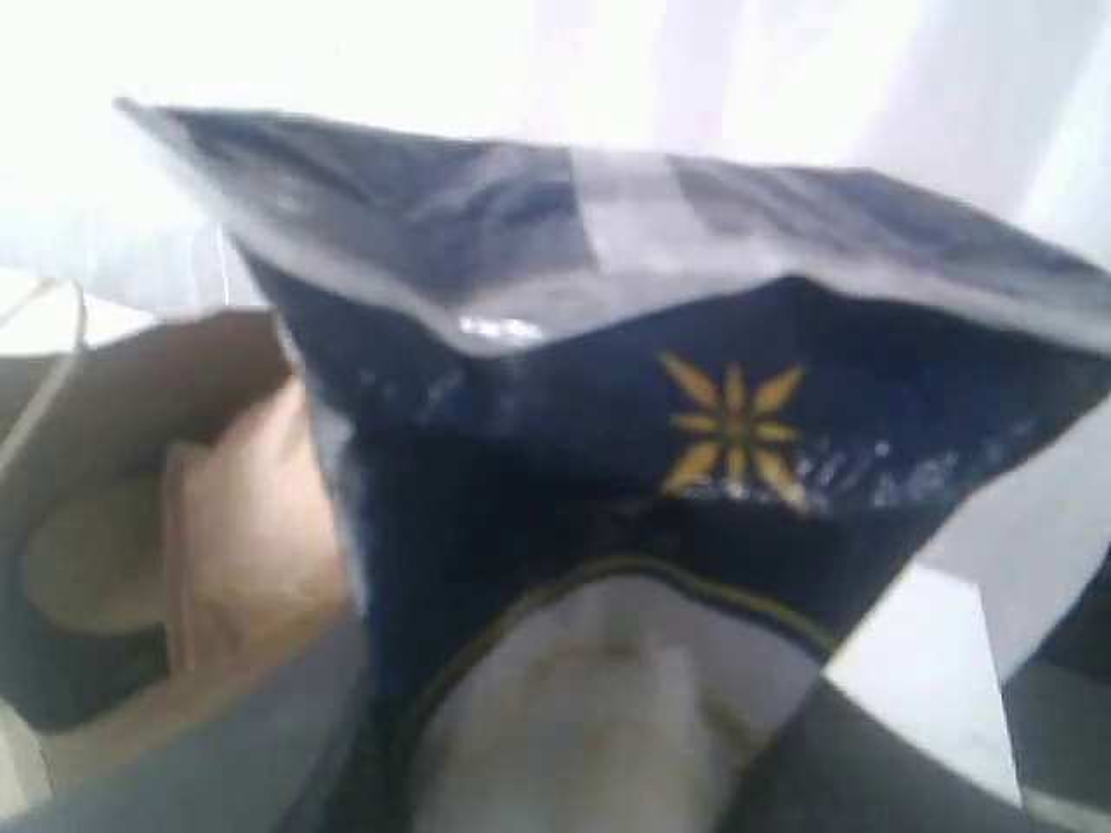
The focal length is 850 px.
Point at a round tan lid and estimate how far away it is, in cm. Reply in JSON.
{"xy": [80, 556], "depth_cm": 38.1}
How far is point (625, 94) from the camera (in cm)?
64.8
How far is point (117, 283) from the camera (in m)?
0.906
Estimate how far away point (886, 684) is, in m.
0.633
